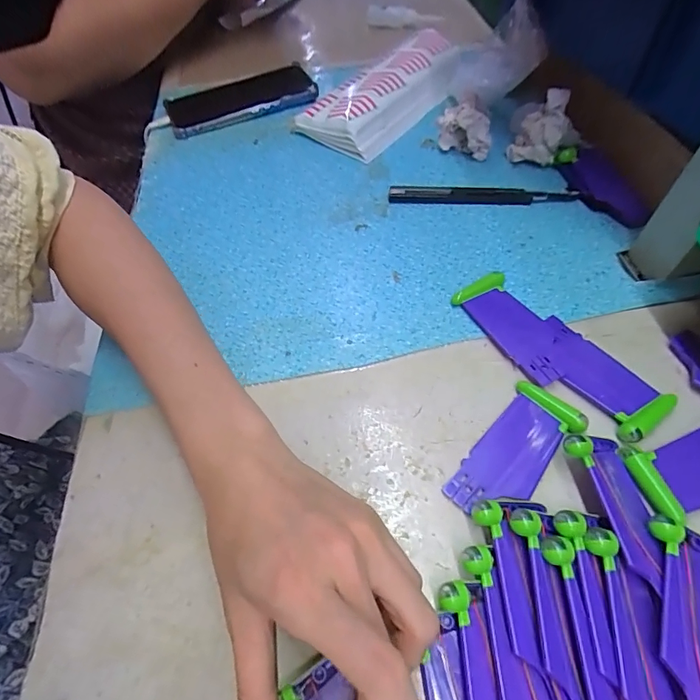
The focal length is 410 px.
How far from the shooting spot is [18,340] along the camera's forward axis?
27.7cm

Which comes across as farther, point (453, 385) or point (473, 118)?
point (473, 118)

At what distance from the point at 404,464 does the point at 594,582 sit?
0.106m

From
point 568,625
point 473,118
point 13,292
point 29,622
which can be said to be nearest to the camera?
point 568,625

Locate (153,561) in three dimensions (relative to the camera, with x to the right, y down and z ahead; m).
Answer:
(-0.106, 0.114, 0.224)

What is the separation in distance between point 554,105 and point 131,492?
42.6cm

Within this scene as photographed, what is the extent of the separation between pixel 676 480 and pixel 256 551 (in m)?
0.223

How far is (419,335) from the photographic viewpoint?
11.60 inches

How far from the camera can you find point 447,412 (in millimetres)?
262

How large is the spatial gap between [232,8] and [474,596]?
0.723m

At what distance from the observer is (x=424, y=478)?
0.241 meters

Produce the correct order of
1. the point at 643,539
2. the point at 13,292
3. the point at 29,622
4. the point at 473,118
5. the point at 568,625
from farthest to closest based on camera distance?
the point at 473,118, the point at 29,622, the point at 13,292, the point at 643,539, the point at 568,625

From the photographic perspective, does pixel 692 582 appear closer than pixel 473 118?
Yes

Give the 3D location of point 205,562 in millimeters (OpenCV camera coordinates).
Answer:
(-78, 114, 223)

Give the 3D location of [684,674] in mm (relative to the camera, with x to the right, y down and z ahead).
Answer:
(138, 134, 171)

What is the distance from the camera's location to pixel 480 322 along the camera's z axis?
0.963 feet

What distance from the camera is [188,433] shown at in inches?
8.67

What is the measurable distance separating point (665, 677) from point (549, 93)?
1.284 feet

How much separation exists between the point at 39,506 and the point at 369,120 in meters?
0.463

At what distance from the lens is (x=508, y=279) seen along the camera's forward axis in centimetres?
31.6

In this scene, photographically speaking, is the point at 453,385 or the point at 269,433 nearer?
the point at 269,433

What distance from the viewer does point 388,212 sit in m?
0.367

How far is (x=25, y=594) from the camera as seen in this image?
12.09 inches
